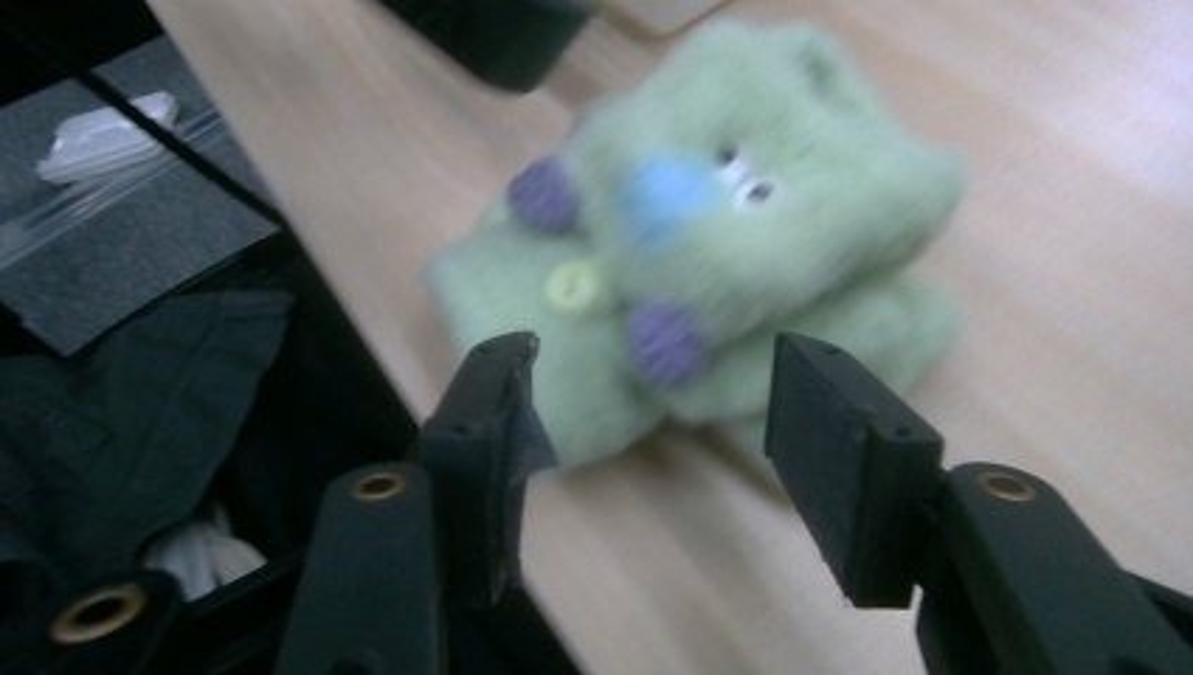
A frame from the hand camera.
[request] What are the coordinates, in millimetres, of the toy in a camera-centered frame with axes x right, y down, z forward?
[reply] (24, -23, 116)
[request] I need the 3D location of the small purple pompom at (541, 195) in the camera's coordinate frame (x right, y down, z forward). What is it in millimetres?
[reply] (-10, -27, 116)
